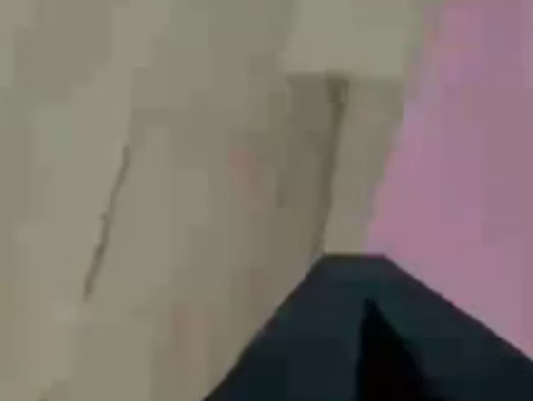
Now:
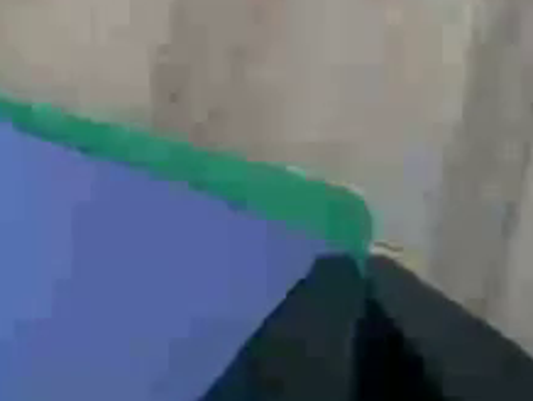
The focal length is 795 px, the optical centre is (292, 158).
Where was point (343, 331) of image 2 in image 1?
on the gripper
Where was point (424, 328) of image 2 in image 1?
on the gripper
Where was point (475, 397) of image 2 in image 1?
on the gripper
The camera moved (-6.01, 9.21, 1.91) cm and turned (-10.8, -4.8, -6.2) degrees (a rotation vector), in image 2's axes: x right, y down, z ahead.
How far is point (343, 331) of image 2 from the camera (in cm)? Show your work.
Match in image 1: it moves with the camera, so can't triangulate
Depth: about 8.1 cm
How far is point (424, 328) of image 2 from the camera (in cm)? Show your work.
Match in image 1: it moves with the camera, so can't triangulate
Depth: about 8.2 cm
